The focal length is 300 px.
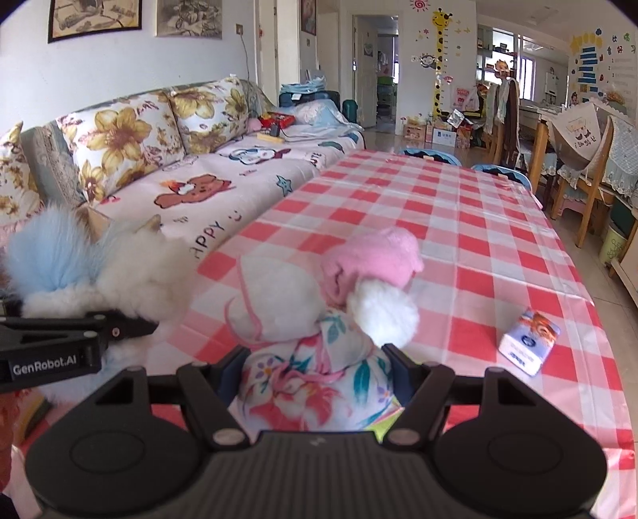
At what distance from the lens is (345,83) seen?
138.24 inches

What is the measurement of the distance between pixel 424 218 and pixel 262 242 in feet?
0.925

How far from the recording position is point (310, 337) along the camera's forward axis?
11.7cm

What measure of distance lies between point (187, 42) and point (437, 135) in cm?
323.1

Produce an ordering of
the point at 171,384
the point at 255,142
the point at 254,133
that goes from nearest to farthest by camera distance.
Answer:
the point at 171,384, the point at 255,142, the point at 254,133

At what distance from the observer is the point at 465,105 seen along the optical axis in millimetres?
3041

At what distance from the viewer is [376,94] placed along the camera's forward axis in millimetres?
4196

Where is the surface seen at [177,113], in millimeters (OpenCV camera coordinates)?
(-620, -738, 1063)

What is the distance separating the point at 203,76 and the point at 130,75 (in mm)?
558

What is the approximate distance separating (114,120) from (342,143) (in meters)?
1.067

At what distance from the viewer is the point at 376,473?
1.78 inches

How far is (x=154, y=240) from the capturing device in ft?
0.516

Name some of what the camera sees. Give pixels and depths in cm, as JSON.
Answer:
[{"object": "tissue pack", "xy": [530, 343], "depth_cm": 22.6}, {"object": "white pompom", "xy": [384, 313], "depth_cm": 24.1}, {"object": "red checked tablecloth", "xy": [459, 224], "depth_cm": 48.1}, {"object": "white bonnet", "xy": [275, 296], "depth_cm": 12.3}, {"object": "floral dress", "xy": [315, 383], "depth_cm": 10.5}, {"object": "plush", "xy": [100, 268], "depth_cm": 13.9}]

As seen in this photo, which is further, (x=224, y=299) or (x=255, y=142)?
(x=255, y=142)

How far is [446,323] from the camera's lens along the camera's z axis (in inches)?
11.46

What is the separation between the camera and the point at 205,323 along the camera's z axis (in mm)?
294

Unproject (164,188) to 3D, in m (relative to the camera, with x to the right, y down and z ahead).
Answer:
(-0.535, -0.322, 0.907)

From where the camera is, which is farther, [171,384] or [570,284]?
[570,284]
